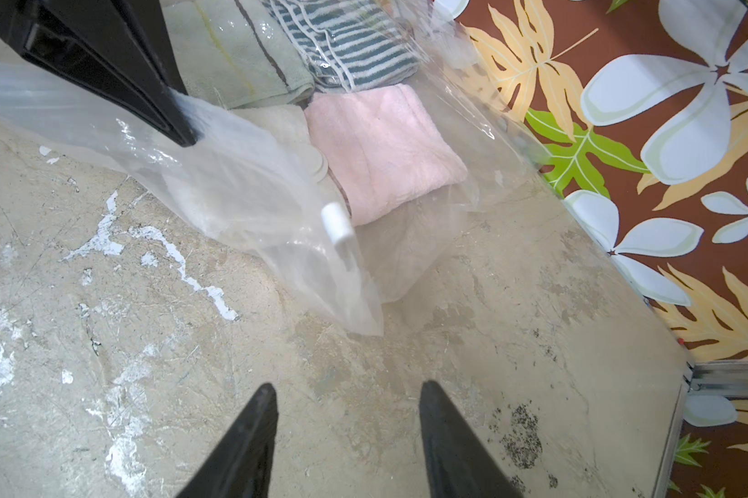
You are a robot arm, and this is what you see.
Query: Am I, at my fingertips, closer than 580 millimeters to the pink folded towel located at <380, 152>? Format: JSON
Result: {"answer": true}
